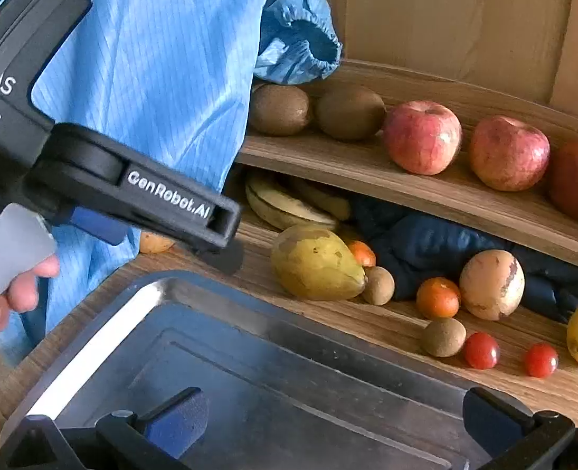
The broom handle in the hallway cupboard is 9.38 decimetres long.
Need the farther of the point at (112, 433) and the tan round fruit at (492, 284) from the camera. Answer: The tan round fruit at (492, 284)
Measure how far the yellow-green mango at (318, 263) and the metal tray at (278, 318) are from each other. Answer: About 4.5 cm
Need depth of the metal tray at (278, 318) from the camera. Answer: About 25.8 cm
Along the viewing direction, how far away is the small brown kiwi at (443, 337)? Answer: About 23.8 cm
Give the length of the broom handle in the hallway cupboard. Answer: The broom handle is 9.38 decimetres long.
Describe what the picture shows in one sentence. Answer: A dark gripper device with a blue cloth behind it is beside a large grey tray, with assorted round fruits or fruit-like objects on a wooden surface and a wooden shelf behind.
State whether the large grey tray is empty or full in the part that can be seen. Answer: The visible part of the tray is empty.
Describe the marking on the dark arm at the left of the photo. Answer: It has white lettering and small white markings on it.
